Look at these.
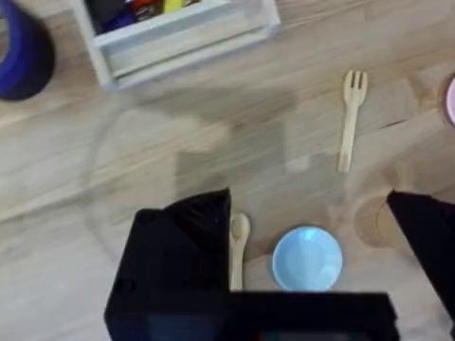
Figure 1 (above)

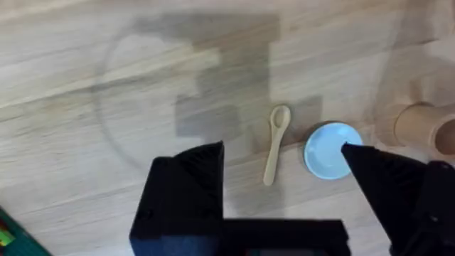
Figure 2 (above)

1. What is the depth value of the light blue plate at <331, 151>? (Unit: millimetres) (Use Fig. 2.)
350 millimeters, roughly.
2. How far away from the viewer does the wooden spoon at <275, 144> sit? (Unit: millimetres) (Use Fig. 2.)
Looks like 340 millimeters.
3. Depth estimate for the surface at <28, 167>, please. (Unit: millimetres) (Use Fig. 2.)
It's about 330 millimeters away.
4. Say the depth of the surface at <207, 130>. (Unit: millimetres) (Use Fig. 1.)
Roughly 381 millimeters from the viewpoint.
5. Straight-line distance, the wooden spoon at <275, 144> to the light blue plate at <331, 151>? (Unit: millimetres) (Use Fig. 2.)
Around 78 millimeters, point to point.
